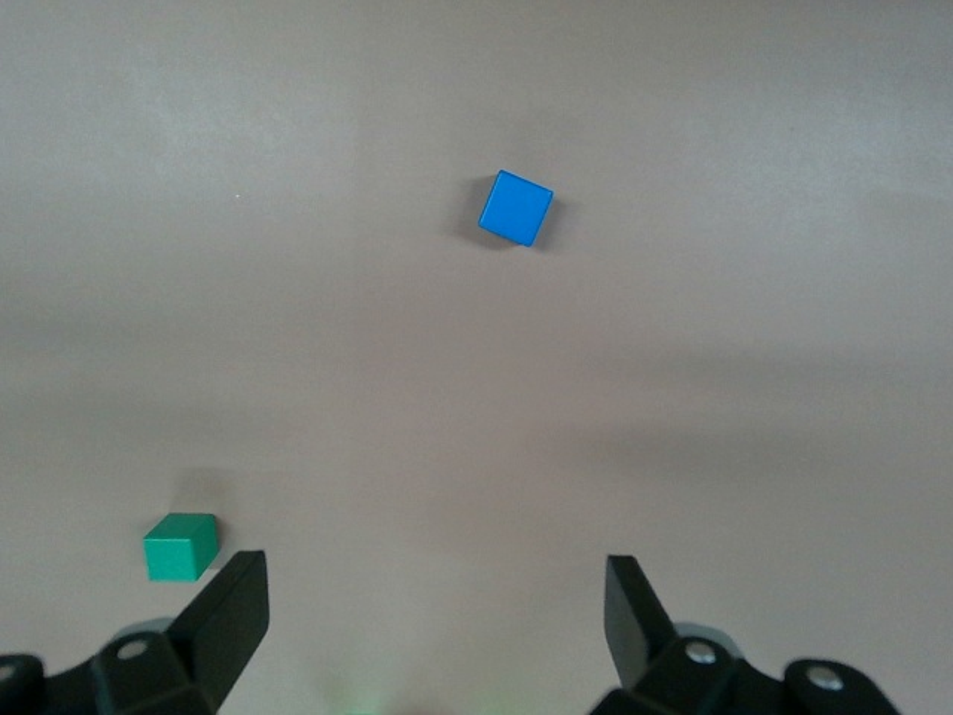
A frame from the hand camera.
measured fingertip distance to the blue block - 374 mm
